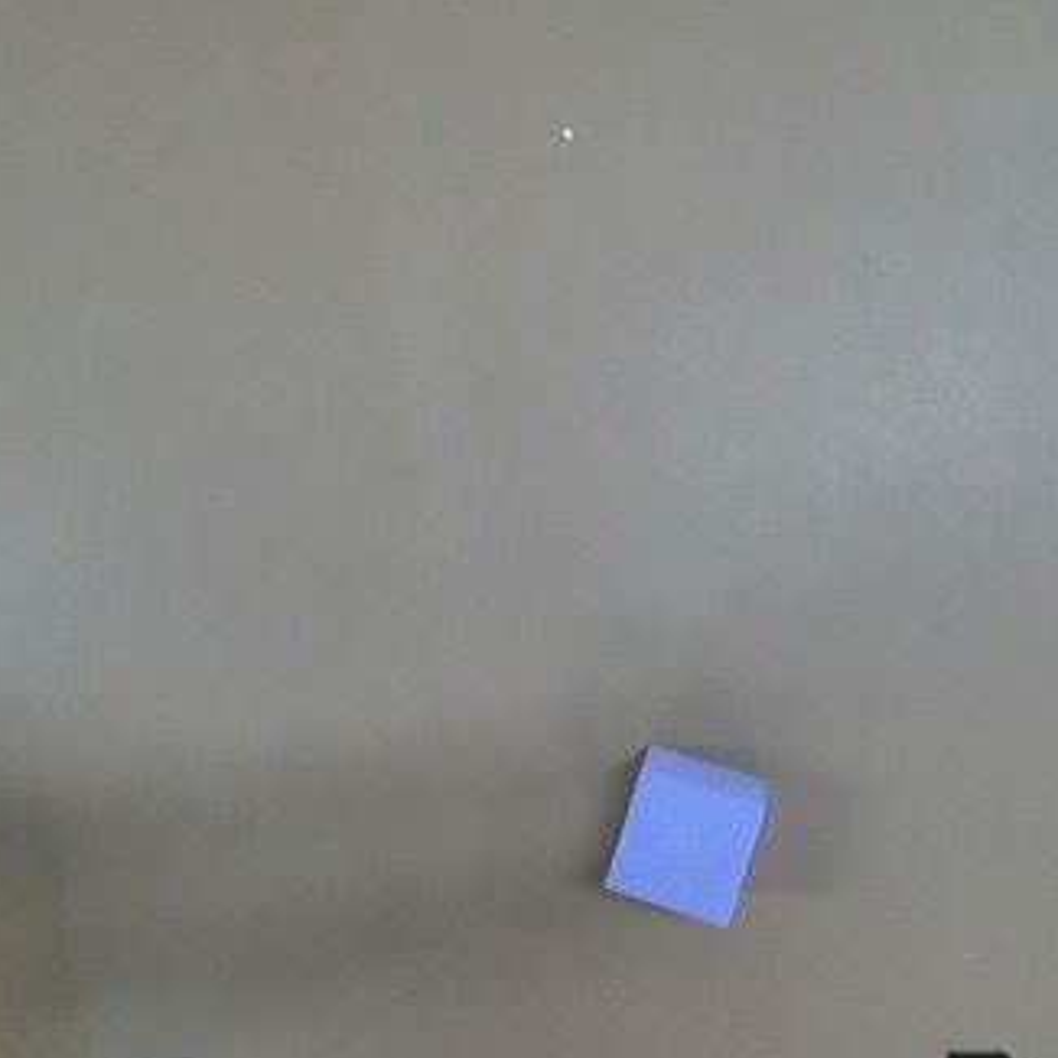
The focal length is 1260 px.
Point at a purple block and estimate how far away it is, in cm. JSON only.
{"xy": [698, 812], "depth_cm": 57.3}
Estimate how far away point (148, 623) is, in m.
0.643
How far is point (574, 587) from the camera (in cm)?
62.7
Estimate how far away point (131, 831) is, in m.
0.652
